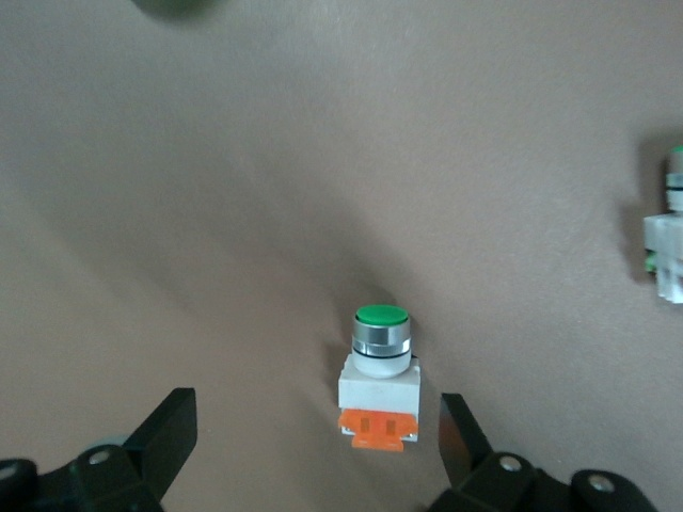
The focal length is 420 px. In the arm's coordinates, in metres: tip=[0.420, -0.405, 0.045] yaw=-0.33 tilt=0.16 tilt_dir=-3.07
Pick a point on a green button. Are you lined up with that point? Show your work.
Green button: pixel (378, 376)
Where the gripper would land: (340, 364)
Error right in the picture ≈ 0.022 m
Error up in the picture ≈ 0.007 m (as if seen from straight overhead; perspective puts the point's pixel below the landing spot)
Picture right, in the arm's axes = (cos(yaw), sin(yaw)) = (cos(-0.33), sin(-0.33)) = (0.946, -0.324)
Picture up, in the arm's axes = (-sin(yaw), cos(yaw)) = (0.324, 0.946)
Move = error right × picture right + error up × picture up = 0.022 × (0.946, -0.324) + 0.007 × (0.324, 0.946) = (0.023, -0.001) m
Goal = tip + move = (0.420, -0.405) + (0.023, -0.001) = (0.443, -0.406) m
Distance to move = √(0.023² + (-0.001)²) = 0.023 m
Lined up (within 0.02 m)? 0.023 ≥ 0.02, so no
